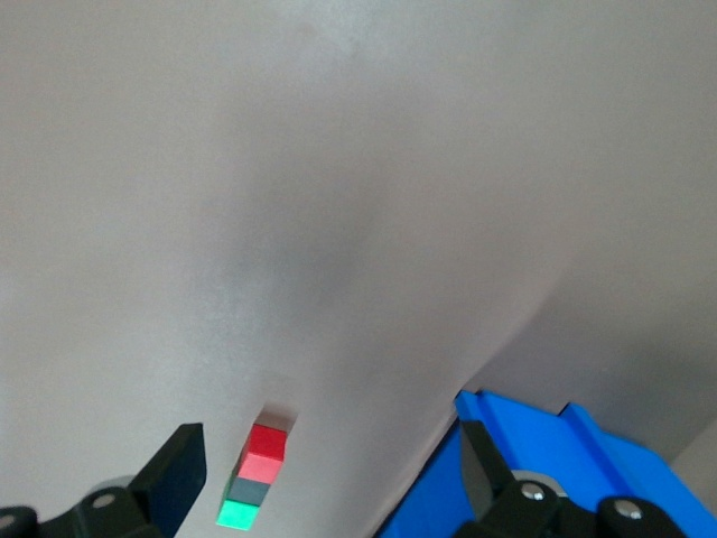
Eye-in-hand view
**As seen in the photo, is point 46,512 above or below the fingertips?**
below

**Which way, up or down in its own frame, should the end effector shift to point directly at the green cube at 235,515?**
down

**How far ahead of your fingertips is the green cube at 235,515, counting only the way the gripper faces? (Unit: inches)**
around 9.8in

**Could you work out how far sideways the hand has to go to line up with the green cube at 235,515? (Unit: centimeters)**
left: 11.3cm

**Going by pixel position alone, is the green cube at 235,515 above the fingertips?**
no

